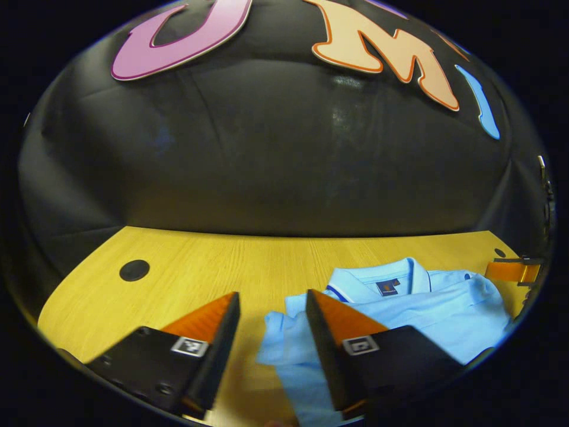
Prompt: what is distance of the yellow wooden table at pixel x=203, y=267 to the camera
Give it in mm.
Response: about 231 mm

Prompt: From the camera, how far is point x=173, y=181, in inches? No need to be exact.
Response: about 11 in

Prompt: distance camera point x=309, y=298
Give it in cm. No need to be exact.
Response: about 14 cm

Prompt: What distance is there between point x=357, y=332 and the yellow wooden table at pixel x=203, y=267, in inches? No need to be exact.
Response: about 8 in

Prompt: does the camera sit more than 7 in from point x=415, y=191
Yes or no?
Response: yes

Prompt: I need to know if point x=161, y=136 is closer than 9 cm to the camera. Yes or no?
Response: no

